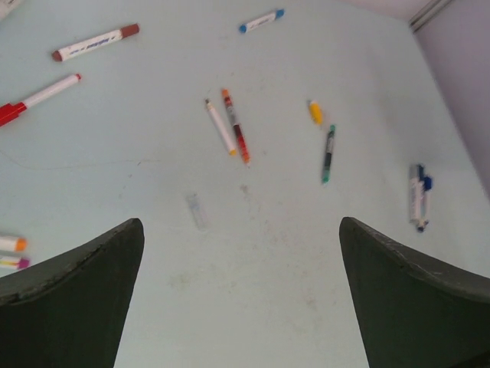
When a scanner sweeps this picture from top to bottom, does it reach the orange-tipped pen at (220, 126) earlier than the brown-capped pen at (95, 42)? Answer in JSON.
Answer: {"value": "no"}
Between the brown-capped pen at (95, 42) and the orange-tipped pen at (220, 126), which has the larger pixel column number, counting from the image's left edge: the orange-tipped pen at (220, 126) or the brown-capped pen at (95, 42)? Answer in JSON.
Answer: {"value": "the orange-tipped pen"}
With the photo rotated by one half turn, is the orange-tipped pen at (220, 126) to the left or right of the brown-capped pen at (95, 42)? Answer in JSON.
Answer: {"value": "left"}
